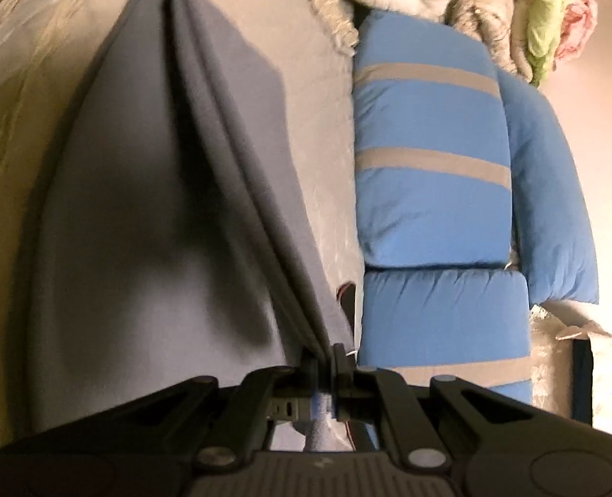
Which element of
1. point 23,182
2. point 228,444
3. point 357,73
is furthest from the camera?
point 357,73

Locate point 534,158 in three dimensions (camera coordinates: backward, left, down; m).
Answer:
(-0.685, -0.519, -0.214)

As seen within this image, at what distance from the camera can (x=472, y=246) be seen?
0.611 m

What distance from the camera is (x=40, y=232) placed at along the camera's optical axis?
125 mm

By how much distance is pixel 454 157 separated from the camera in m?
0.617

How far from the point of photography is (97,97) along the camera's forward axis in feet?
0.488

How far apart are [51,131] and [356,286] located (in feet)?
1.574

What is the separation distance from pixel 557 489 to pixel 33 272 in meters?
0.183

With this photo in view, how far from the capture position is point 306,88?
0.467 m

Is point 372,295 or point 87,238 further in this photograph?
point 372,295

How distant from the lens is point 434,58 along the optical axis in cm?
64.7

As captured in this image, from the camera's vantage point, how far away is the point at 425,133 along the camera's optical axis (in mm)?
626

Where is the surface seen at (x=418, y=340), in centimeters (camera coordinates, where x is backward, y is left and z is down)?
(-54.8, -18.2, 14.8)

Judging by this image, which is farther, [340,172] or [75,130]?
[340,172]

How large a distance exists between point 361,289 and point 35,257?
51.3cm

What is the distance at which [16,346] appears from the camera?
11.1 centimetres

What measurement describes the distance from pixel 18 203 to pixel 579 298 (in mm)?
992

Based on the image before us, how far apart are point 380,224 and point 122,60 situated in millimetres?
504

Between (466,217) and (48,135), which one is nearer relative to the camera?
(48,135)

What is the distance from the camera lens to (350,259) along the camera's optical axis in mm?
549

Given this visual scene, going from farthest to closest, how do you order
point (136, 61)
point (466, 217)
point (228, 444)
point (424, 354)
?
1. point (466, 217)
2. point (424, 354)
3. point (136, 61)
4. point (228, 444)

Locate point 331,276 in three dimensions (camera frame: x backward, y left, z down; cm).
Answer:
(-48.5, -3.4, 3.8)

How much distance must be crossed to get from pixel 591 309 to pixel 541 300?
26.3 centimetres
